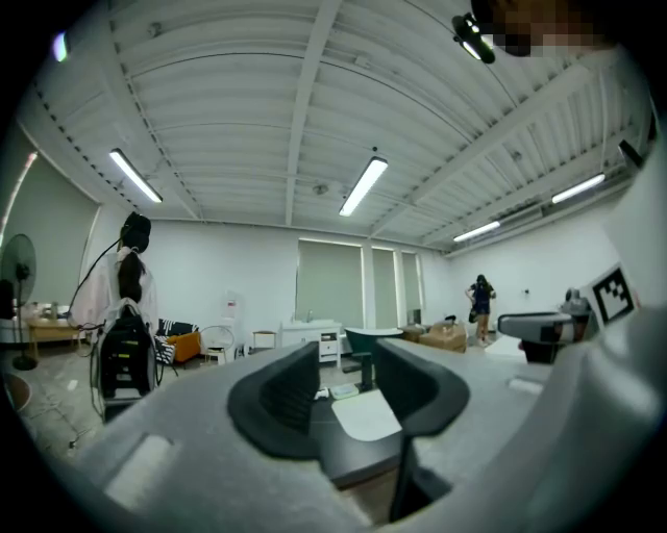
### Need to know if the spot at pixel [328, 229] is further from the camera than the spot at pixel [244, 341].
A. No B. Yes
B

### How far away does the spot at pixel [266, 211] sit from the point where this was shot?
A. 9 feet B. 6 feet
A

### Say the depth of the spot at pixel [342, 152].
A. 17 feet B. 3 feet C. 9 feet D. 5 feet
D

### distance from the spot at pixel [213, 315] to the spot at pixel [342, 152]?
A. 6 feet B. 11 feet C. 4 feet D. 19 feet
B

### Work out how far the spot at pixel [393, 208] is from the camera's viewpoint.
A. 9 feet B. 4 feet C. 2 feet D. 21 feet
A

